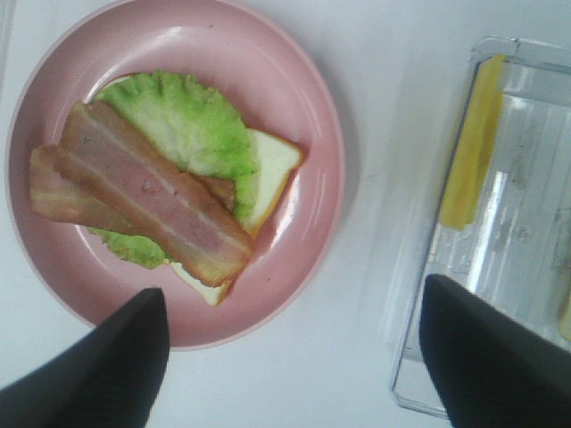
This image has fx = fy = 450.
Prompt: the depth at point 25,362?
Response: It's about 0.312 m away.

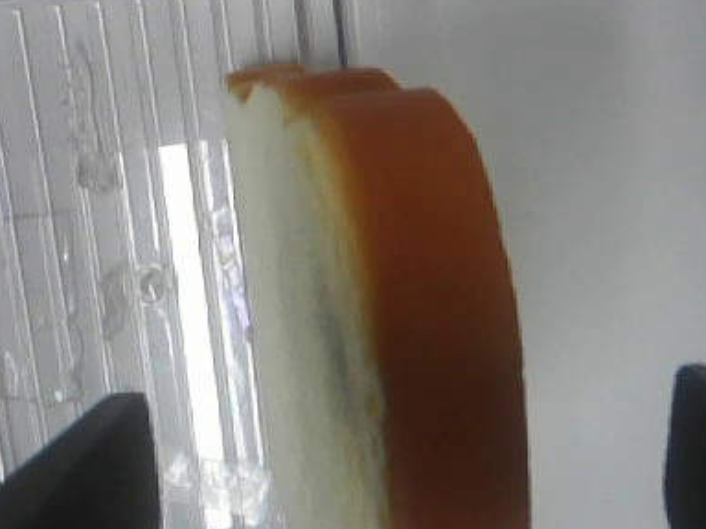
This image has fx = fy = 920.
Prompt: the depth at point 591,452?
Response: It's about 0.258 m away.

